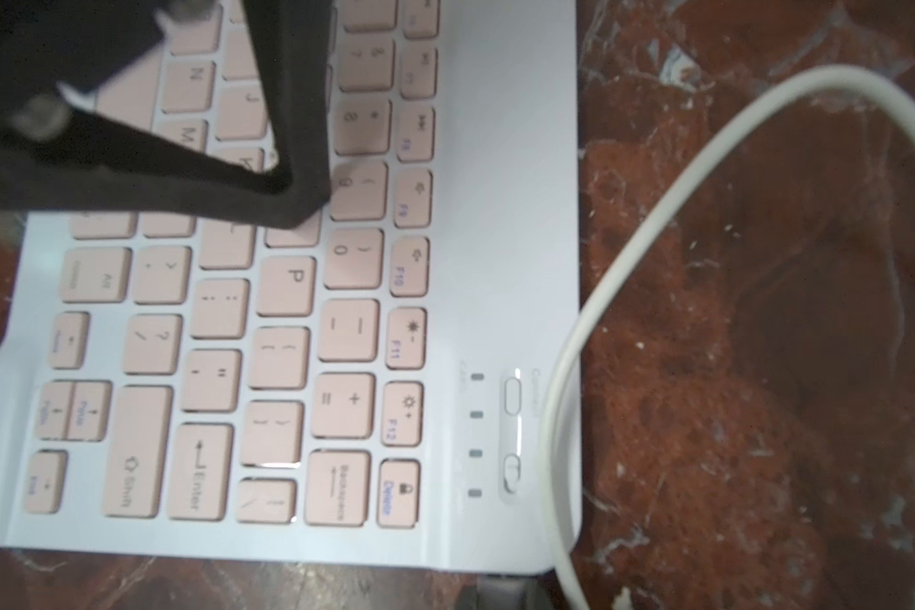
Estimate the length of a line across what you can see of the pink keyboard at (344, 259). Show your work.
True size ≈ 14.6 cm
Endpoints: (26, 241), (575, 272)
Size in the image = √((575 - 26)² + (272 - 241)²) = 550 px
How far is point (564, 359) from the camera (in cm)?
9.5
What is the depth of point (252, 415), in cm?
10.5
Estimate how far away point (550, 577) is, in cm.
9.8
